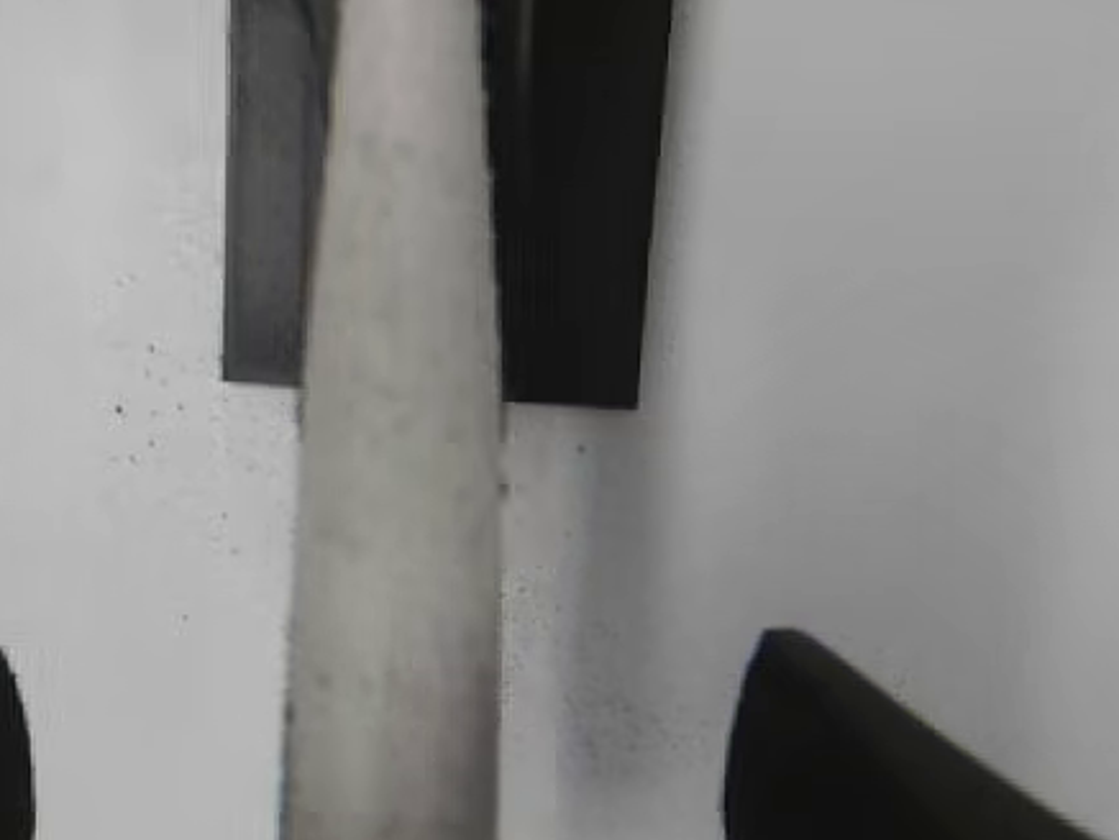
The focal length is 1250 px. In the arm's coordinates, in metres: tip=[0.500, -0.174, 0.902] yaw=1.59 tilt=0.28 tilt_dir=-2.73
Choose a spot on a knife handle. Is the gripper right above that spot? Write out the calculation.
Knife handle: at (393, 372)
Where the gripper would land: (384, 741)
Error right in the image: about 0.002 m
Error up in the image: about 0.037 m
Image right, in the arm's axes = (cos(yaw), sin(yaw)) = (cos(1.59), sin(1.59)) = (-0.019, 1.000)
Image up, in the arm's axes = (-sin(yaw), cos(yaw)) = (-1.000, -0.019)
Move = error right * image right + error up * image up = 0.002 * (-0.019, 1.000) + 0.037 * (-1.000, -0.019) = (-0.037, 0.001) m
New position = tip + move = (0.500, -0.174) + (-0.037, 0.001) = (0.463, -0.173) m
Distance to move = sqrt((-0.037)^2 + 0.001^2) = 0.037 m
Lined up (within 0.02 m)? 0.037 >= 0.02, so no
